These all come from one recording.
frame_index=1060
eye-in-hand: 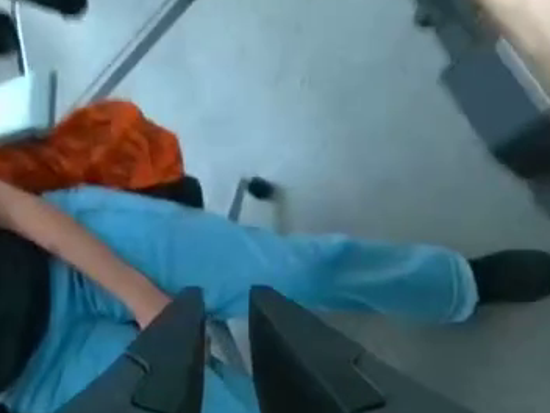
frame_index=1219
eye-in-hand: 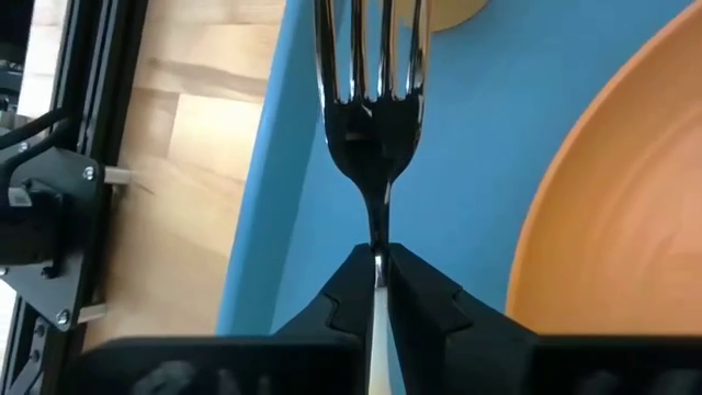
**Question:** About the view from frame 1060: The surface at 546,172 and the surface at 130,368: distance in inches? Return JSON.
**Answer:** {"value_in": 8.4}

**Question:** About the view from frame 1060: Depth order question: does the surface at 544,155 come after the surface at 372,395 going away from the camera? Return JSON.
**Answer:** {"value": true}

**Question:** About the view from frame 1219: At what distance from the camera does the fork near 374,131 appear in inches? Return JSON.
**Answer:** {"value_in": 3.5}

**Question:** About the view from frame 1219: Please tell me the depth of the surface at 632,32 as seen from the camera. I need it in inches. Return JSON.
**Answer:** {"value_in": 5.0}

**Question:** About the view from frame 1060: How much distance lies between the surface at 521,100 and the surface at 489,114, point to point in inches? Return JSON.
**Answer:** {"value_in": 0.4}

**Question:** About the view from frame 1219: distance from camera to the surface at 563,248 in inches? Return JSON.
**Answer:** {"value_in": 4.7}

